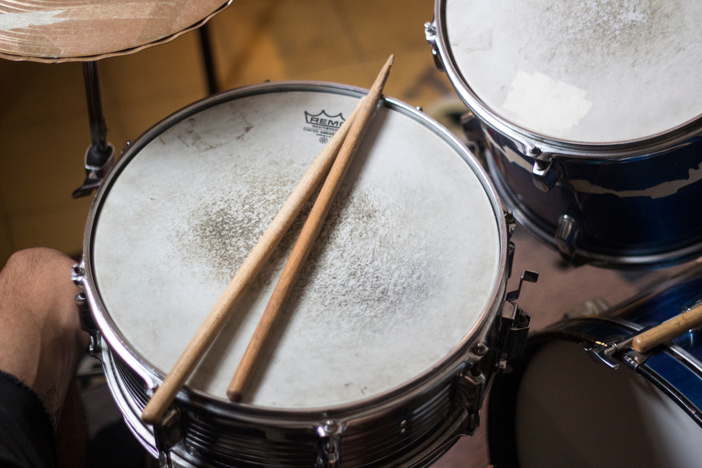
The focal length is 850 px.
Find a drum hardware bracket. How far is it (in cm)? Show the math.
Pixel: (510, 326)
Edge pixels: (497, 368), (528, 270)
Size in pixels = sqrt((528 - 497)^2 + (368 - 270)^2) = 103 px
True size: about 8.8 cm
Distance = focal length * true size / size in pixels = 850 * 8.8 / 103 = 72.6 cm
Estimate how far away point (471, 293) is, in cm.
71.2
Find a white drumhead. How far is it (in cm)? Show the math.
Pixel: (351, 274)
Edge pixels: (95, 235), (499, 262)
Size in pixels = sqrt((499 - 95)^2 + (262 - 235)^2) = 405 px
True size: about 34.9 cm
Distance = focal length * true size / size in pixels = 850 * 34.9 / 405 = 73.2 cm
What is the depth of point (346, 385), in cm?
65.7
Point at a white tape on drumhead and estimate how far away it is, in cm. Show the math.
Pixel: (545, 103)
Edge pixels: (507, 94), (587, 112)
Size in pixels = sqrt((587 - 507)^2 + (112 - 94)^2) = 82 px
True size: about 7.8 cm
Distance = focal length * true size / size in pixels = 850 * 7.8 / 82 = 80.9 cm
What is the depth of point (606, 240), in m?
0.92
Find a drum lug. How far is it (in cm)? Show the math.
Pixel: (470, 397)
Edge pixels: (468, 435), (473, 366)
Size in pixels = sqrt((473 - 468)^2 + (435 - 366)^2) = 69 px
True size: about 5.7 cm
Distance = focal length * true size / size in pixels = 850 * 5.7 / 69 = 70.2 cm
